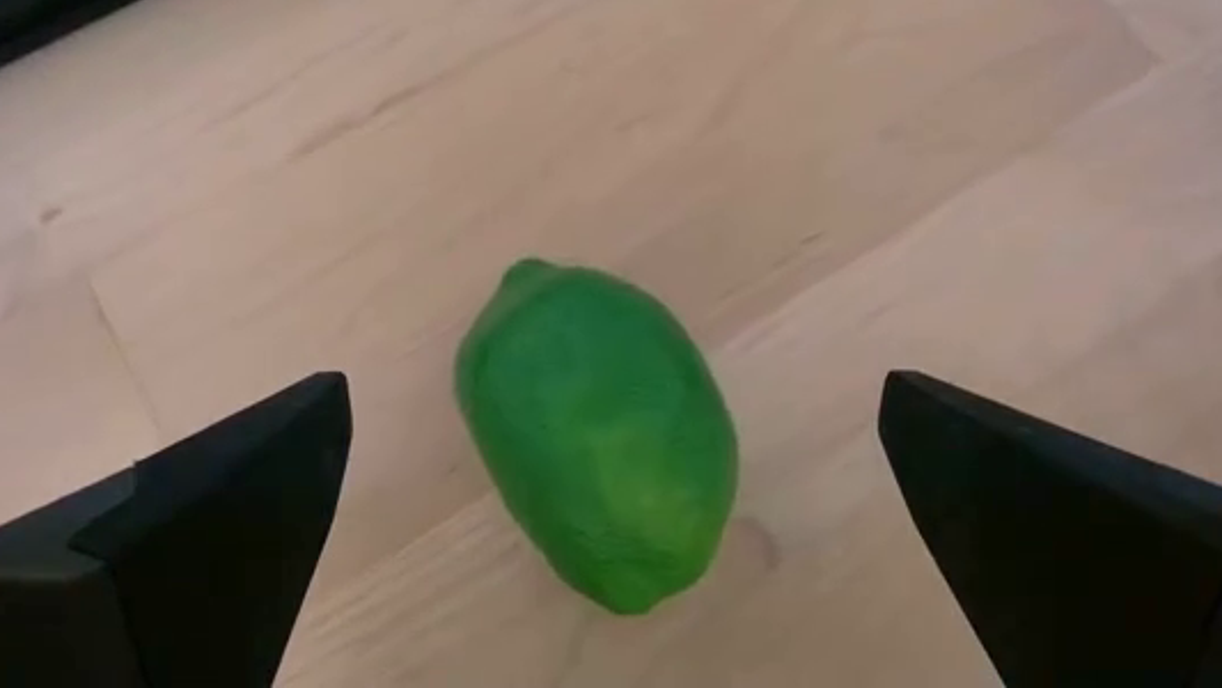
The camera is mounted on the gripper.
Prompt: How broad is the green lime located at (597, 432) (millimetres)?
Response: 43 millimetres.

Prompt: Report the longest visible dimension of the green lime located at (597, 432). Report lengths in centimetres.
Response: 6.5 centimetres.

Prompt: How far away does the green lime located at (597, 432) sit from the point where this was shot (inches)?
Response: 4.7 inches.

